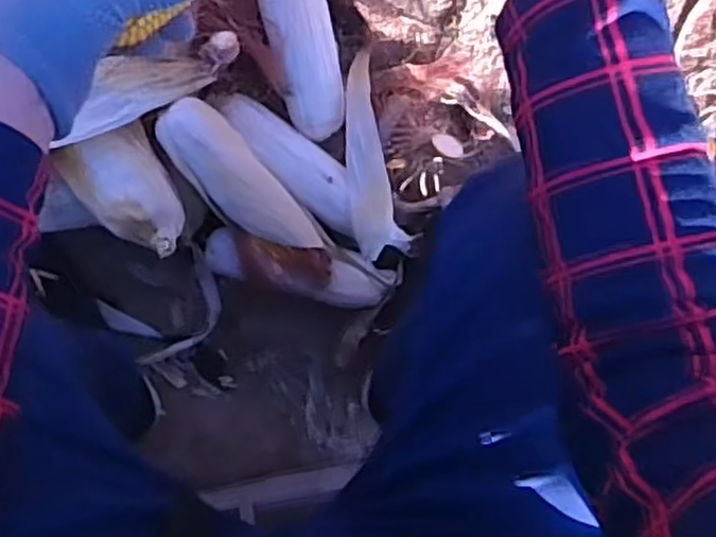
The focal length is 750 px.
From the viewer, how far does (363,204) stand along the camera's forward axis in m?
0.702

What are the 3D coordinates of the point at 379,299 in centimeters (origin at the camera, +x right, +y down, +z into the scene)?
(2.1, 3.1, 74.3)

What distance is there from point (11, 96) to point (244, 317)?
18.43 inches

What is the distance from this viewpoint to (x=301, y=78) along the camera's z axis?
26.30 inches

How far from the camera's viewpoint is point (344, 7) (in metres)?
0.695

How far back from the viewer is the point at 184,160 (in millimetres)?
638

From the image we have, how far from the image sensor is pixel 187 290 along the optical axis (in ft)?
2.446

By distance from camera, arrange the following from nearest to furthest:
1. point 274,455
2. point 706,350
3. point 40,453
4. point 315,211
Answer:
point 706,350, point 40,453, point 315,211, point 274,455

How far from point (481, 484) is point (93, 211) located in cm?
41.3

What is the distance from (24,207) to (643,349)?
10.55 inches

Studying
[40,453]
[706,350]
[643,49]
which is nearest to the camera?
[706,350]

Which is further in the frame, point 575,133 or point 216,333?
point 216,333

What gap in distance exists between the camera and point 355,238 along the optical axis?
709mm

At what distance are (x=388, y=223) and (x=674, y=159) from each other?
405 mm

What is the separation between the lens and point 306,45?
26.02 inches

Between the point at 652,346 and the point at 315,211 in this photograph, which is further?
the point at 315,211

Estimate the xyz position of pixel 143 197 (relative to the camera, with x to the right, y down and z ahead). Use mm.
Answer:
(-179, -59, 624)

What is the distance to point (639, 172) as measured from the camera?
0.324 meters

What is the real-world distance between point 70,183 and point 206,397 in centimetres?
25.7

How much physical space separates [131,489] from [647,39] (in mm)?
348

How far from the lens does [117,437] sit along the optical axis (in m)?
0.434

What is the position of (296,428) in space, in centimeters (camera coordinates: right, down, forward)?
(-6.4, 16.6, 78.0)

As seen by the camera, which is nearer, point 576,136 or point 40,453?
point 576,136
